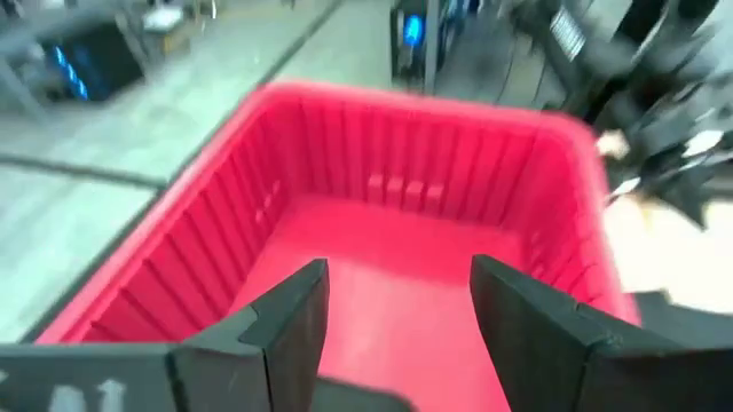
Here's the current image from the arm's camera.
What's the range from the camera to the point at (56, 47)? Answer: ~2.33 meters.
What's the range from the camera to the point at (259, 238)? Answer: ~0.56 meters.
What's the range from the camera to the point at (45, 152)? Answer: ~2.34 meters.
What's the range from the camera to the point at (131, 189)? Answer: ~2.06 meters.
